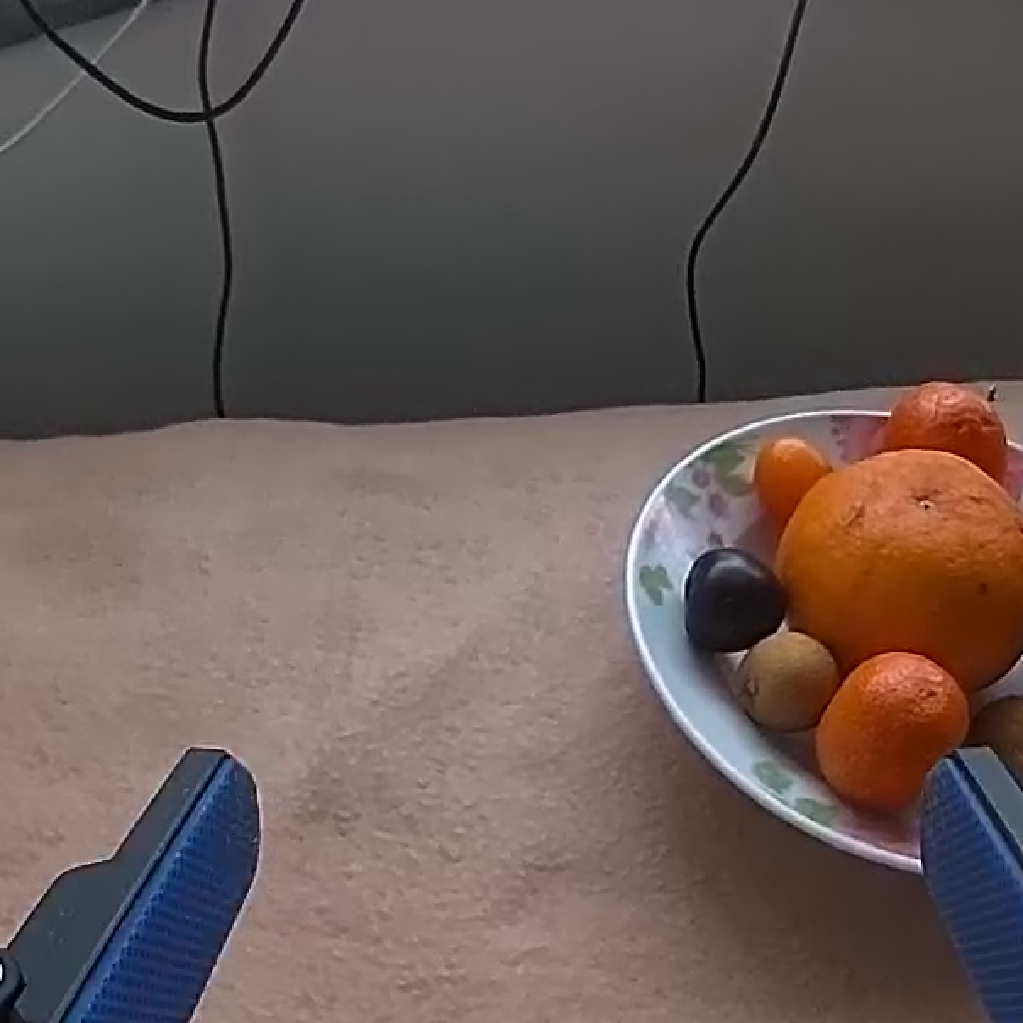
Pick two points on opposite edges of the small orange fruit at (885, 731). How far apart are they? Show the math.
Physical size ≈ 3.7 cm
Edge pixels: (837, 793), (938, 664)
Apparent size = sqrt((938 - 837)^2 + (793 - 664)^2) = 164 px
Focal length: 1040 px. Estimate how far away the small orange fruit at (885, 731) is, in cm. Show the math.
Distance from the camera = focal length * physical size / apparent size = 1040 * 3.7 / 164 = 23.5 cm
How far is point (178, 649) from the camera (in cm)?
27.6
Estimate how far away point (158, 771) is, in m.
0.244
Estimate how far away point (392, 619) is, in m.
0.294
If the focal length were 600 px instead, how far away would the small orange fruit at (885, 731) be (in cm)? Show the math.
Distance from the camera = focal length * physical size / apparent size = 600 * 3.7 / 164 = 13.5 cm
